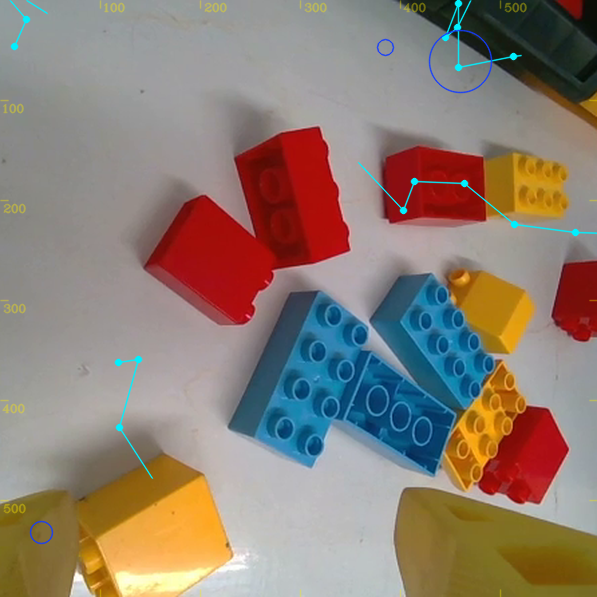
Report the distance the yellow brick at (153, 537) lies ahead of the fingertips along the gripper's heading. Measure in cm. 4.5
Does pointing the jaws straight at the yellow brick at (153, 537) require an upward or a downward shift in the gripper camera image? down
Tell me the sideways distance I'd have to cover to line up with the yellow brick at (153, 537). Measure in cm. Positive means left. +2.4
